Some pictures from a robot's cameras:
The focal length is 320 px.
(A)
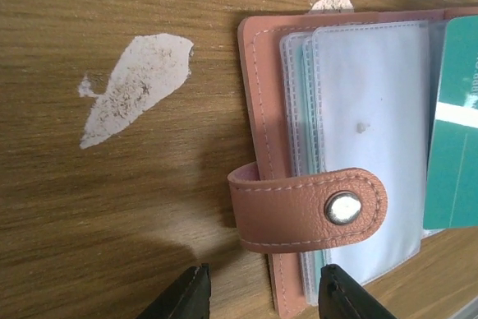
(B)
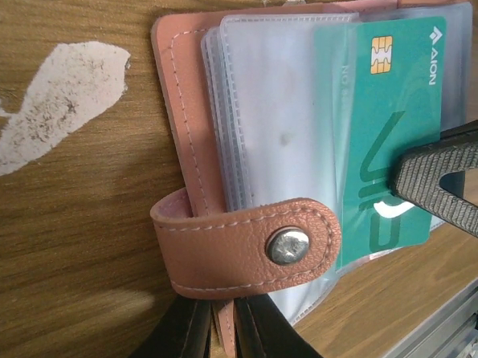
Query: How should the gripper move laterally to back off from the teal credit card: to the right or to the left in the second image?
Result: left
